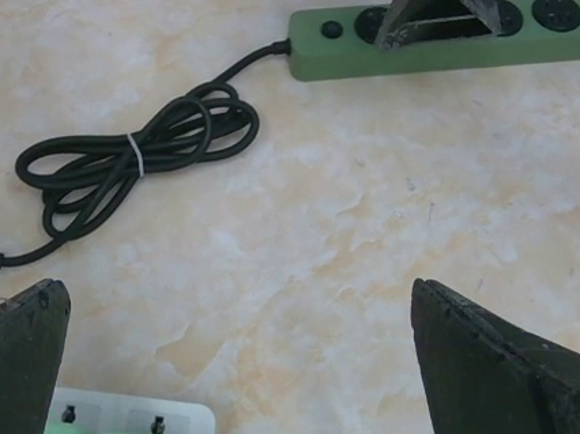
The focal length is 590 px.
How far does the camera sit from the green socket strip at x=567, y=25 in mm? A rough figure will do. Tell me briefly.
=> Looks like 429mm.
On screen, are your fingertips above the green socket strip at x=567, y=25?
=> No.
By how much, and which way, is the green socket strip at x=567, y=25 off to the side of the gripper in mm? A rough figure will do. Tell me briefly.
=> Around 241mm to the right.
